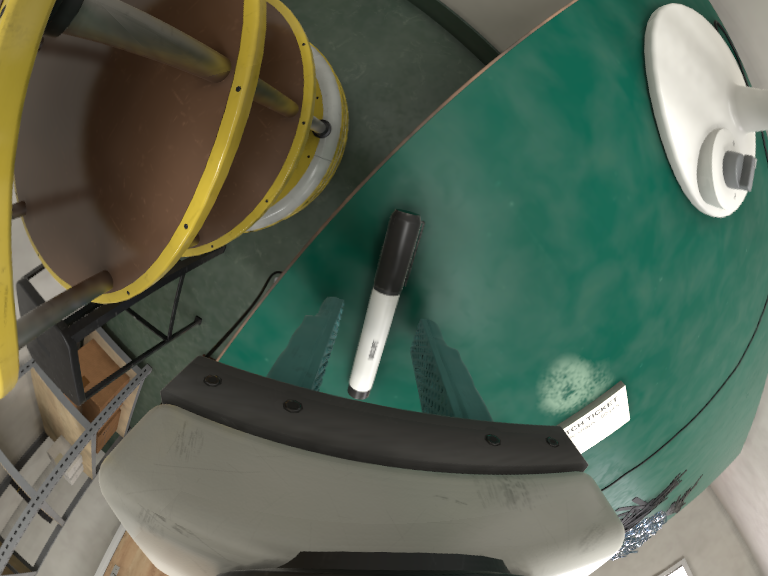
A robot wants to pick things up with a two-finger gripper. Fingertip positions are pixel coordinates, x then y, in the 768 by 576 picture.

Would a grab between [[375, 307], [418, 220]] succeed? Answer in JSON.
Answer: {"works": false, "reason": "too_narrow"}

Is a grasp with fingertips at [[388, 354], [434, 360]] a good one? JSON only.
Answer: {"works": false, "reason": "misses"}

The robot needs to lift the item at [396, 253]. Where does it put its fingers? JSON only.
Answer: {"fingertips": [[350, 304], [408, 318]]}

